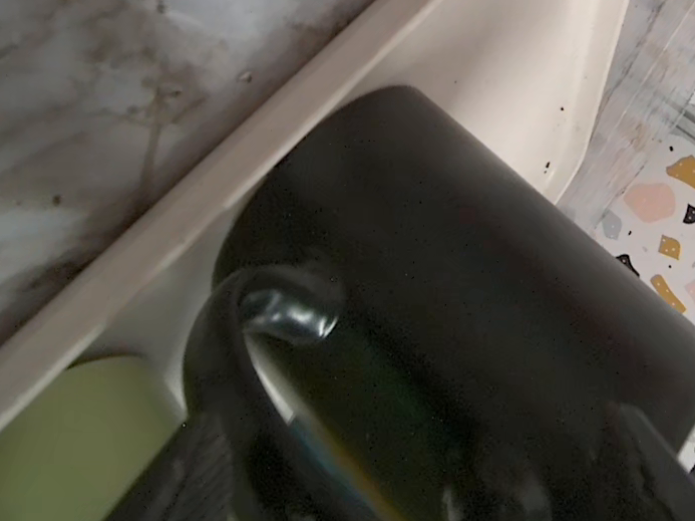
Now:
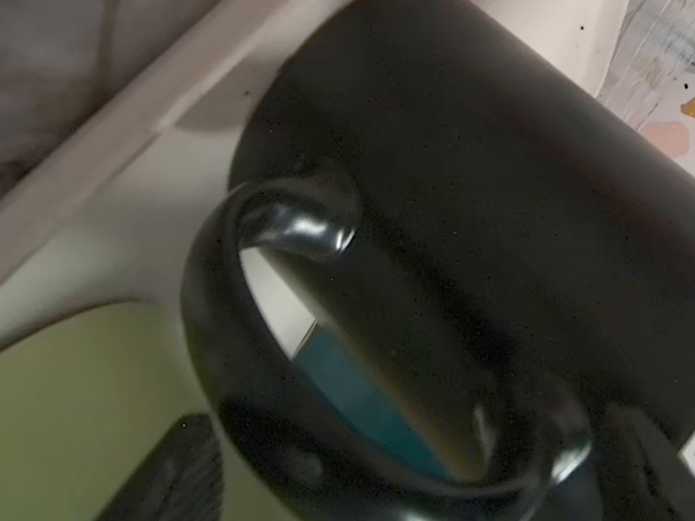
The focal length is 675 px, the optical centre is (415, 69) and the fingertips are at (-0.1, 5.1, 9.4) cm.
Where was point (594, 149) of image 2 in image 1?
[543, 245]
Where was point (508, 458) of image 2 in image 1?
out of view
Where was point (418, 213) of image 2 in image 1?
[395, 301]
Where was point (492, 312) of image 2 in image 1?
[460, 394]
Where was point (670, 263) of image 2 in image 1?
[623, 348]
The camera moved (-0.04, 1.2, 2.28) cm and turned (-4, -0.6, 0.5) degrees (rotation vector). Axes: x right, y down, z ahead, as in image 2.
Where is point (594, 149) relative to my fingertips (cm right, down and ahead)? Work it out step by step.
Same point in image 1: (543, 245)
Lens distortion: small, but non-square pixels can throw off triangulation
Estimated depth ≈ 12.8 cm
Right of the camera = (x - centre x) * depth / focal length = (594 - 415) * 12.8 / 675 = 3.4 cm
Down from the camera = (y - centre y) * depth / focal length = (149 - 69) * 12.8 / 675 = 1.5 cm
Offset = (right, down, depth) - fingertips = (3.4, 1.5, 12.8) - (-0.1, 5.1, 9.4) = (3.5, -3.6, 3.4) cm
Would the fingertips close on that exact spot? no
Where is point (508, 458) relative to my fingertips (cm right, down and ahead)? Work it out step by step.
Same point in image 1: out of view, so can't triangulate
Estimated depth ≈ 10.2 cm
Right of the camera ≈ 1.4 cm
Down from the camera ≈ 5.5 cm
Offset = (right, down, depth) - fingertips = (1.4, 5.5, 10.2) - (-0.1, 5.1, 9.4) = (1.5, 0.4, 0.8) cm
Would the fingertips close on that exact spot? maybe
